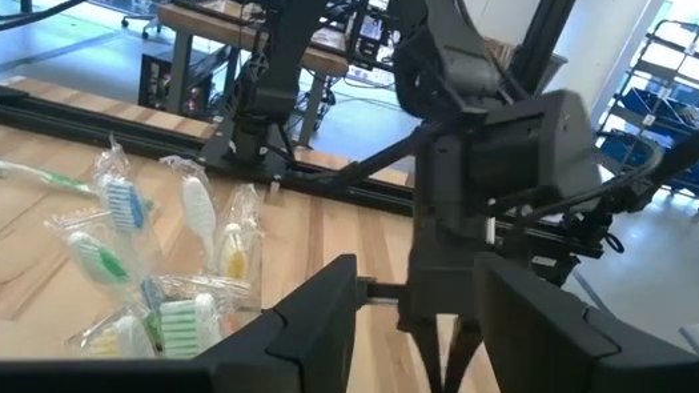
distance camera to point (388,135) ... 361 cm
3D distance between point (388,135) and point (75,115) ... 307 cm
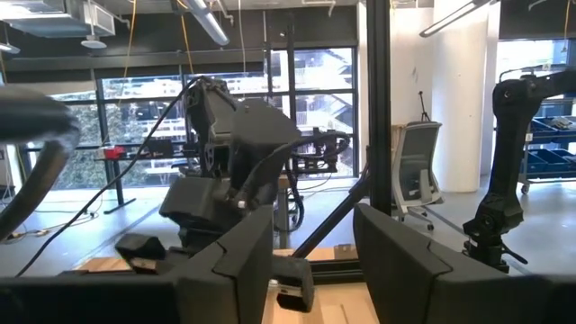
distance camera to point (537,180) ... 412 cm
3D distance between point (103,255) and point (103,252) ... 7 cm
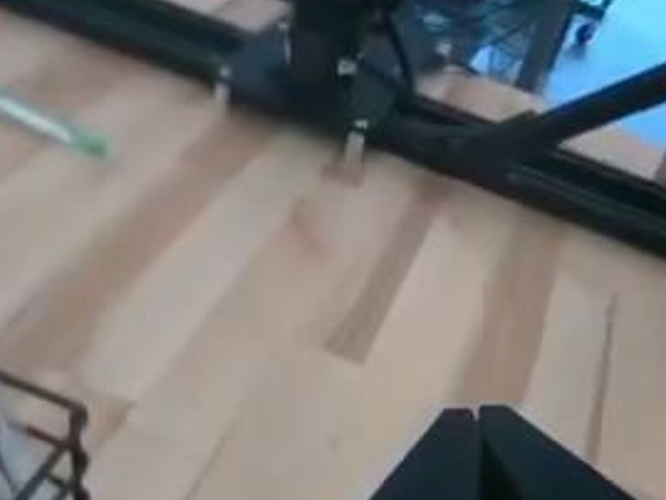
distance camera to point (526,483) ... 8 cm
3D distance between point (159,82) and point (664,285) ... 40 cm
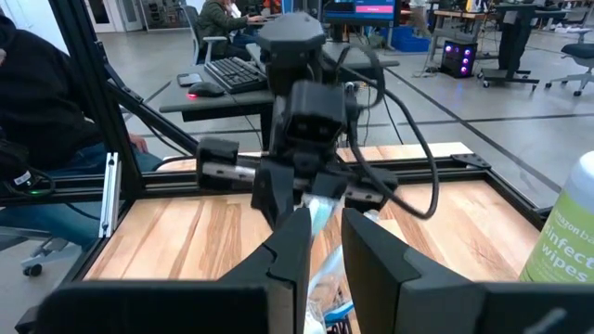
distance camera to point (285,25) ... 29 cm
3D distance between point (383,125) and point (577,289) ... 311 cm
